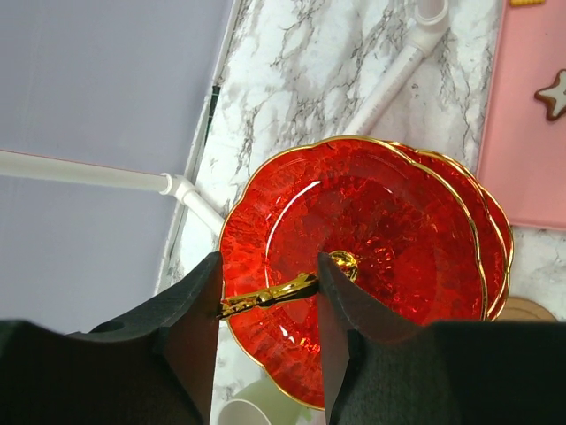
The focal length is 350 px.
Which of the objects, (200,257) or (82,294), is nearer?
(82,294)

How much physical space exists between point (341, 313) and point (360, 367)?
0.023 metres

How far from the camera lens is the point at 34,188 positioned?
0.383m

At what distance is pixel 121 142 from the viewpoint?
18.17 inches

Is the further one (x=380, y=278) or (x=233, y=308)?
(x=380, y=278)

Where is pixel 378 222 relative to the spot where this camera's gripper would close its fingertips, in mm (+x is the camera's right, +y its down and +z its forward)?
(60, -15, 51)

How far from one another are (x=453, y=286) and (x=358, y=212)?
0.064m

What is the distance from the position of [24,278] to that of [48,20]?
28.6 centimetres

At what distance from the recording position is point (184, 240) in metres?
0.571

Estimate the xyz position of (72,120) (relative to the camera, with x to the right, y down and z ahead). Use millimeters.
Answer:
(-247, -111, 397)

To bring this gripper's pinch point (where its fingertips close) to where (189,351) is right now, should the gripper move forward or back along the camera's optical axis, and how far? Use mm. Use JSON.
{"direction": "back", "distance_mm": 57}

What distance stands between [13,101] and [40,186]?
93mm

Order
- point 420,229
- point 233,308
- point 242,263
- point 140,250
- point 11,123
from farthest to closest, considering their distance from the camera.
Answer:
point 140,250 > point 11,123 > point 242,263 > point 420,229 > point 233,308

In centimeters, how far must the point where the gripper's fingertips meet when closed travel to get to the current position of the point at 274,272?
7.6

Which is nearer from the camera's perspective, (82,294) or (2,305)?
(2,305)

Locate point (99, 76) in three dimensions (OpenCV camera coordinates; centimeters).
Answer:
(-22.1, -16.6, 40.7)

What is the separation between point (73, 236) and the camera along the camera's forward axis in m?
0.443

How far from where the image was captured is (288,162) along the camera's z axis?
8.64 inches

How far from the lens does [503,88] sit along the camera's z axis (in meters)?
0.369

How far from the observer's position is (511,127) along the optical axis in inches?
14.40

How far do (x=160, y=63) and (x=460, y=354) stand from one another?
0.529 meters

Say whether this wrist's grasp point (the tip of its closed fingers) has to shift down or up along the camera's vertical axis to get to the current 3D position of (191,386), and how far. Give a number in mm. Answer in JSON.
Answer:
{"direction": "down", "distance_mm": 27}

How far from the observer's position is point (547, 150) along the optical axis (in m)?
0.352

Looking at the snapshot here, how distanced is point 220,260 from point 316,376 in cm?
11.0

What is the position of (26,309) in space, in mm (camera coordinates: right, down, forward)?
(-319, 114, 421)

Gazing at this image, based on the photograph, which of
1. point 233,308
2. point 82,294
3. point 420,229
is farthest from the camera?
point 82,294

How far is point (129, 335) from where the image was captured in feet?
0.216
